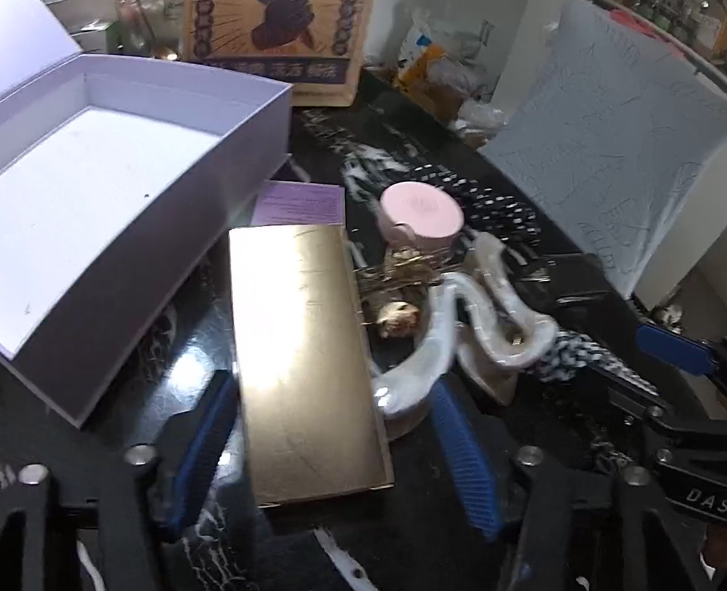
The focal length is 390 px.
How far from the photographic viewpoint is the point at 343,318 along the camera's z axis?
13.5 centimetres

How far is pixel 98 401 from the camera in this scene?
13.7cm

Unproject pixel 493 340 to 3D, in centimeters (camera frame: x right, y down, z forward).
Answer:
(5.6, 1.9, 15.9)

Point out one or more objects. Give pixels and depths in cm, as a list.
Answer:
- small purple box [297, 204]: 21.3 cm
- open lavender box [181, 242]: 16.9 cm
- gold box [306, 355]: 12.6 cm
- pink round case [420, 216]: 22.0 cm

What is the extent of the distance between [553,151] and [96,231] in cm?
77.8

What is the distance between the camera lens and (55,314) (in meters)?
0.100

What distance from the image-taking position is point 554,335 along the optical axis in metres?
0.150

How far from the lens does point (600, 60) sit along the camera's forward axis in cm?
56.8

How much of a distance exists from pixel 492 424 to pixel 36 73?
379 mm

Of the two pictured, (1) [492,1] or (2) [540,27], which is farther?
(1) [492,1]

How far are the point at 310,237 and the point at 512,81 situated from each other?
5.605 feet

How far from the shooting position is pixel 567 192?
678mm

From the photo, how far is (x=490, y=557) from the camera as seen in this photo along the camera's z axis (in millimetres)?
133

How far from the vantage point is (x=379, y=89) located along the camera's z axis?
1.246 feet

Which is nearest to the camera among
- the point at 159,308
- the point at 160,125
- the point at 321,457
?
the point at 321,457

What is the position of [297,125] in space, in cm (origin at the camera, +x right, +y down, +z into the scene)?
(-5.3, -14.0, 29.5)

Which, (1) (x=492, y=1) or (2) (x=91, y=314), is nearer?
(2) (x=91, y=314)

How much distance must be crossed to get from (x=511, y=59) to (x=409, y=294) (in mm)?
1705
